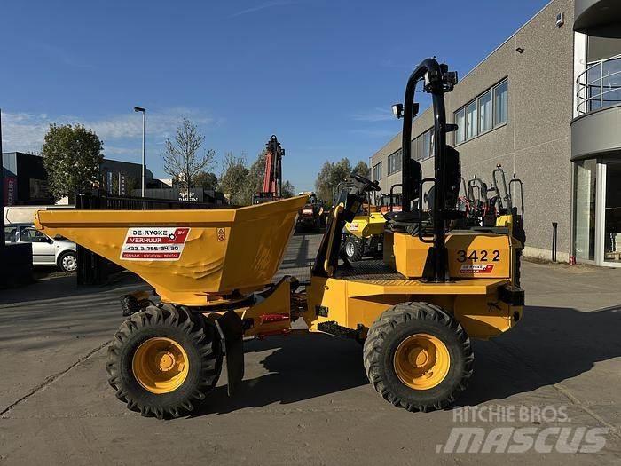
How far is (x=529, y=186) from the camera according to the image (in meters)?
17.5

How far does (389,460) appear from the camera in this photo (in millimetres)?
3402

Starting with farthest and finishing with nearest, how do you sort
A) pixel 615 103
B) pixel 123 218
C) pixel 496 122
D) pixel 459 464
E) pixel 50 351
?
pixel 496 122 → pixel 615 103 → pixel 50 351 → pixel 123 218 → pixel 459 464

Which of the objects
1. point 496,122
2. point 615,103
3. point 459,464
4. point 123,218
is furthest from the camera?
point 496,122

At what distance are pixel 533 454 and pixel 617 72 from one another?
13851 mm

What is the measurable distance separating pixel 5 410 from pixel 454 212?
4.44m

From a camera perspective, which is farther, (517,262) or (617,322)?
(617,322)

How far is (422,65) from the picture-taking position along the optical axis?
15.1 feet

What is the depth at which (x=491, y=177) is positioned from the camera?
20625 mm

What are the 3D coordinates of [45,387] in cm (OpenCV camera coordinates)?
(-269, 157, 483)

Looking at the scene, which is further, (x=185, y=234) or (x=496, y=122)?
(x=496, y=122)

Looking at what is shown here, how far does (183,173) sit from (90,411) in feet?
86.4

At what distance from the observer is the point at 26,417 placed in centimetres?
412

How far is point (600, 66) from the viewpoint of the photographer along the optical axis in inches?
554

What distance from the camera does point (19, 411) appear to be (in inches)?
167

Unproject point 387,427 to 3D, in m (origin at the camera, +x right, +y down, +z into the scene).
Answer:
(0.63, 1.59, 3.89)

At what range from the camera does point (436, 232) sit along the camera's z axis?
14.4 feet

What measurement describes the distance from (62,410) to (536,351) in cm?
533

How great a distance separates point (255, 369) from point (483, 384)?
2410 millimetres

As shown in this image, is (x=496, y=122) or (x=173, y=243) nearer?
(x=173, y=243)

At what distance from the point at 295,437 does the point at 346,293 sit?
1.40 meters

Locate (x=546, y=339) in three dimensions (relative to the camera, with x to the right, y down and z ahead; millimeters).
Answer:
(3212, 1446, 6465)

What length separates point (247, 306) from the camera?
4695 millimetres
